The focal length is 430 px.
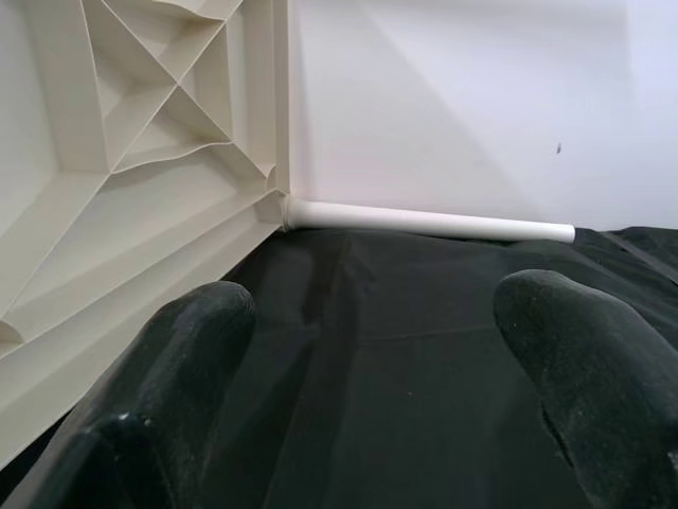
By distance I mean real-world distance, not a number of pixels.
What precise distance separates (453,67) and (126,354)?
54.5 centimetres

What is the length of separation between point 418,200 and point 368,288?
0.807 feet

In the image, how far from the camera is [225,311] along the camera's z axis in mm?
81

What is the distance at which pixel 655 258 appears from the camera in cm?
45.4

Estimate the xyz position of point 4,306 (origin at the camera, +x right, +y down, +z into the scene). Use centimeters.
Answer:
(-14.6, 2.6, 18.6)

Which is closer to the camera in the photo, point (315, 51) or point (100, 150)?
point (100, 150)

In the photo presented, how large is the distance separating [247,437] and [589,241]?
47.4 cm

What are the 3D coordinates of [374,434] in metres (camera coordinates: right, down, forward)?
(0.019, 0.093, 0.212)

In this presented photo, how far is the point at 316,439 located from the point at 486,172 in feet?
1.504

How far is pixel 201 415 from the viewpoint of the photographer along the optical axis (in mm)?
70

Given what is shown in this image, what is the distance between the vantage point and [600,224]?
1.802 ft

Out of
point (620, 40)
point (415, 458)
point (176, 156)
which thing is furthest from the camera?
point (620, 40)

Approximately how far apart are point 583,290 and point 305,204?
19.58 inches

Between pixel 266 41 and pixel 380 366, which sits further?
pixel 266 41

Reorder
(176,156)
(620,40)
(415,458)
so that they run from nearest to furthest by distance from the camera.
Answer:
1. (415,458)
2. (176,156)
3. (620,40)

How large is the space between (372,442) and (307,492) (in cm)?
4.1

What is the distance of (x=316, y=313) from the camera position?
0.339 meters

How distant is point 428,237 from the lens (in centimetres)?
54.3

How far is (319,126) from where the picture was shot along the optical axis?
577mm

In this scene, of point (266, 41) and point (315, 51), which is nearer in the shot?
point (266, 41)

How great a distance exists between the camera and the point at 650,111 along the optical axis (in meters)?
0.507

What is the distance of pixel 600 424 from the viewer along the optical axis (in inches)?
2.59

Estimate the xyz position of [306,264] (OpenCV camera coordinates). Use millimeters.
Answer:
(-32, 17, 441)
